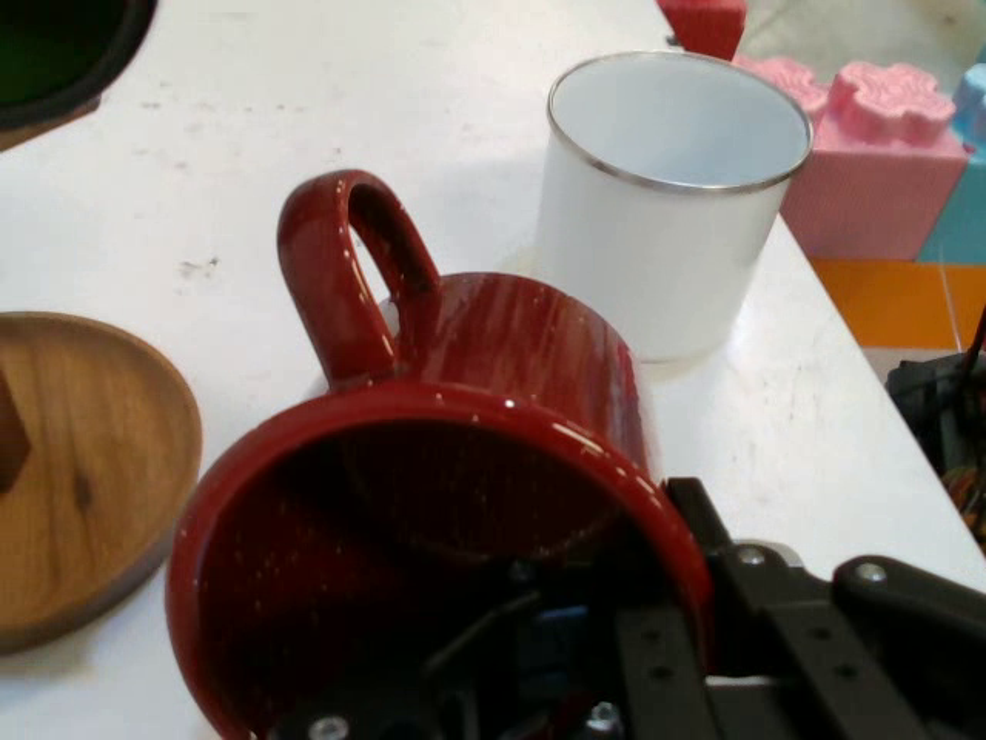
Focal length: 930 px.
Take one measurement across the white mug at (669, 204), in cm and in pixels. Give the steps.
True size ~ 9.6 cm
Opposite edges: (548, 150), (762, 245)
Size in the image = sqrt((762 - 548)**2 + (245 - 150)**2) = 234 px
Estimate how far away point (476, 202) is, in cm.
49.7
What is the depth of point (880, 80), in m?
1.09
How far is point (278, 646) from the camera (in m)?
0.17
